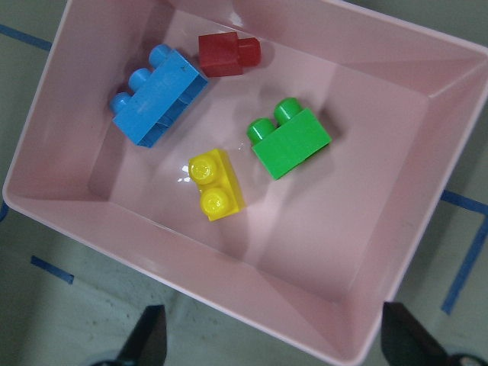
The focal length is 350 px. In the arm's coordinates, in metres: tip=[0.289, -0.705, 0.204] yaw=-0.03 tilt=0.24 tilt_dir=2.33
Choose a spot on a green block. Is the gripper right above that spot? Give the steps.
Green block: pixel (282, 146)
Going straight down, the gripper lands at: (292, 250)
Gap right in the image ≈ -0.004 m
Gap up in the image ≈ 0.099 m
Image right, in the arm's axes = (cos(yaw), sin(yaw)) = (cos(-0.03), sin(-0.03)) = (1.000, -0.030)
Image up, in the arm's axes = (-sin(yaw), cos(yaw)) = (0.030, 1.000)
Move = gap right × image right + gap up × image up = -0.004 × (1.000, -0.030) + 0.099 × (0.030, 1.000) = (-0.001, 0.099) m
New position = tip + move = (0.289, -0.705) + (-0.001, 0.099) = (0.288, -0.606) m
Distance to move = √((-0.001)² + 0.099²) = 0.099 m
Lined up (within 0.02 m)? 0.099 ≥ 0.02, so no
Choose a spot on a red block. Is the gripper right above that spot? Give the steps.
Red block: pixel (226, 53)
Going straight down, the gripper lands at: (292, 250)
Gap right in the image ≈ -0.054 m
Gap up in the image ≈ 0.189 m
Image right, in the arm's axes = (cos(yaw), sin(yaw)) = (cos(-0.03), sin(-0.03)) = (1.000, -0.030)
Image up, in the arm's axes = (-sin(yaw), cos(yaw)) = (0.030, 1.000)
Move = gap right × image right + gap up × image up = -0.054 × (1.000, -0.030) + 0.189 × (0.030, 1.000) = (-0.048, 0.191) m
New position = tip + move = (0.289, -0.705) + (-0.048, 0.191) = (0.241, -0.514) m
Distance to move = √((-0.048)² + 0.191²) = 0.197 m
Lined up (within 0.02 m)? 0.197 ≥ 0.02, so no
